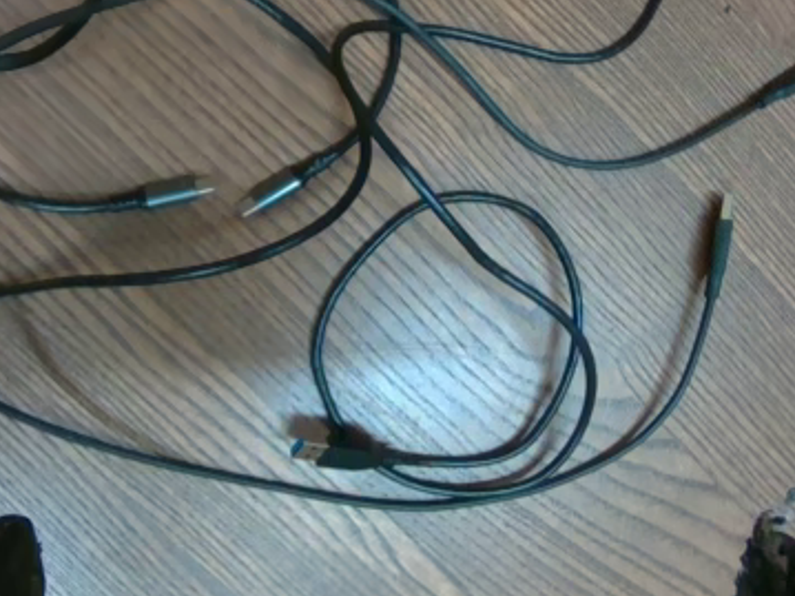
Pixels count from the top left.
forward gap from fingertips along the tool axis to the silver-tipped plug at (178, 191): 0.222 m.
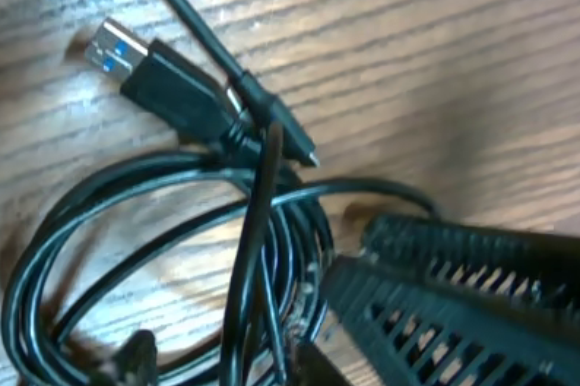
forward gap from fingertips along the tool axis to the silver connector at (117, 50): 0.064 m.
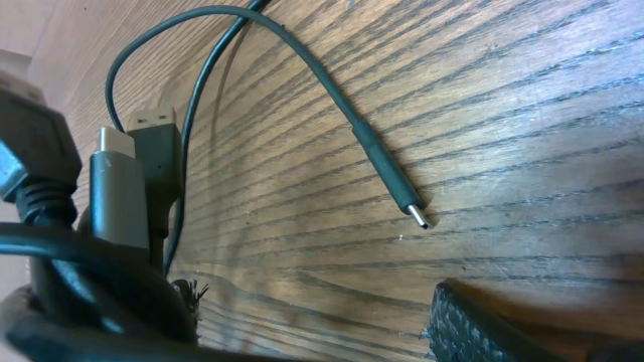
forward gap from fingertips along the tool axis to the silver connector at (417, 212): 0.017 m.
